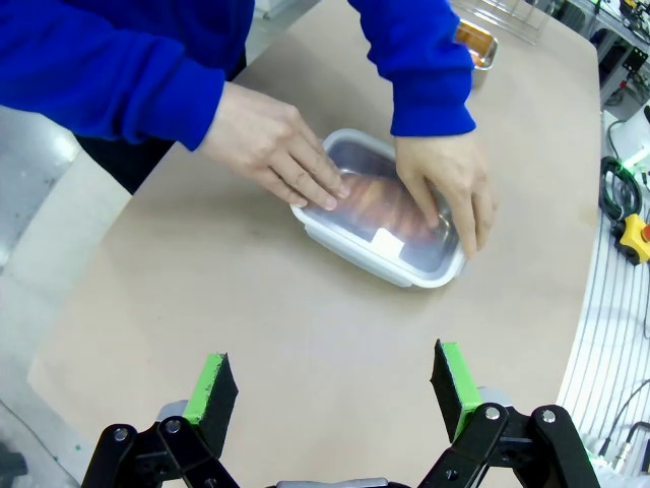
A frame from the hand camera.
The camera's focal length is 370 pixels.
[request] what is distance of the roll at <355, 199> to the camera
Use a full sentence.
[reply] The camera is separated from the roll at <355, 199> by 16.1 inches.
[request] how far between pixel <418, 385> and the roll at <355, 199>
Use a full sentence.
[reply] Pixel <418, 385> and the roll at <355, 199> are 8.5 inches apart.
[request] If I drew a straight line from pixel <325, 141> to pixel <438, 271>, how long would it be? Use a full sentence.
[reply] A string stretched from pixel <325, 141> to pixel <438, 271> would measure 7.5 inches.
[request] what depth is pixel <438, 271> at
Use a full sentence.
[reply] Pixel <438, 271> appears at a camera distance of 14.9 inches.
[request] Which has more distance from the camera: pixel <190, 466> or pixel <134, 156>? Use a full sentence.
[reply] Between pixel <134, 156> and pixel <190, 466>, the greater distance from the camera belongs to pixel <134, 156>.
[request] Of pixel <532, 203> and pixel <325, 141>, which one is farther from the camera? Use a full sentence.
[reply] In this photo, of pixel <325, 141> and pixel <532, 203>, the more distant one is pixel <532, 203>.
